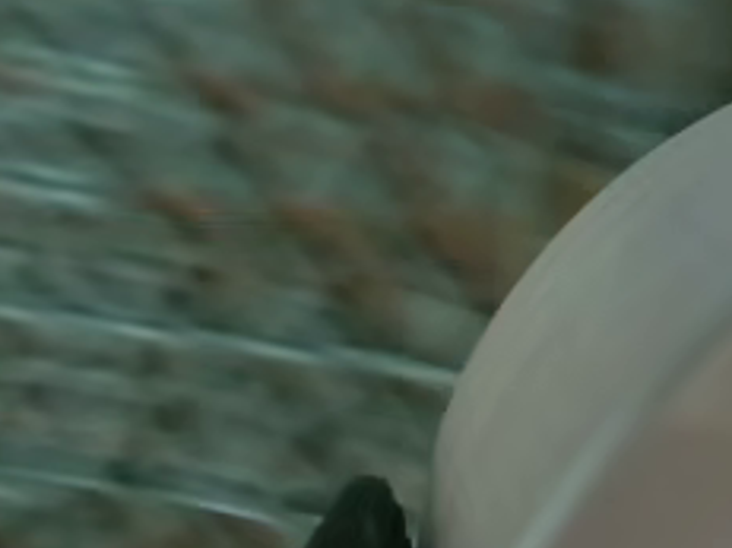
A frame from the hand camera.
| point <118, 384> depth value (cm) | 37.7 |
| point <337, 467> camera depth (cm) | 35.1 |
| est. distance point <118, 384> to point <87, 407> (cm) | 1.4 |
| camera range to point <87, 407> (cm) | 37.7 |
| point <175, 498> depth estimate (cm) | 36.1 |
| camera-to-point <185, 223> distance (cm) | 39.1 |
